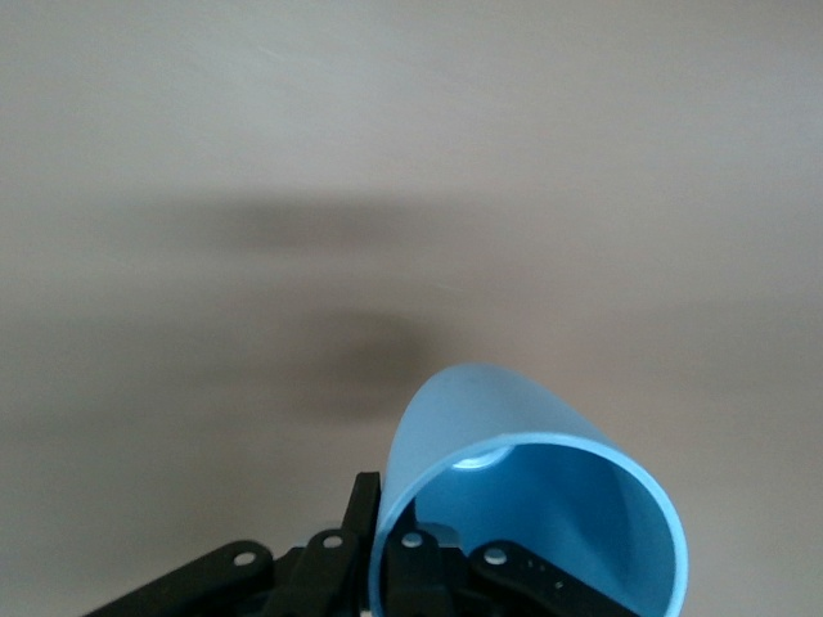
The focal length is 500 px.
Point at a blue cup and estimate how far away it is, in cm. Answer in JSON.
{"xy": [567, 485], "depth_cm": 18.2}
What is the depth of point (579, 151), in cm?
31.7
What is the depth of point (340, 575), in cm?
10.4
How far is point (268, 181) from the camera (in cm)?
29.1
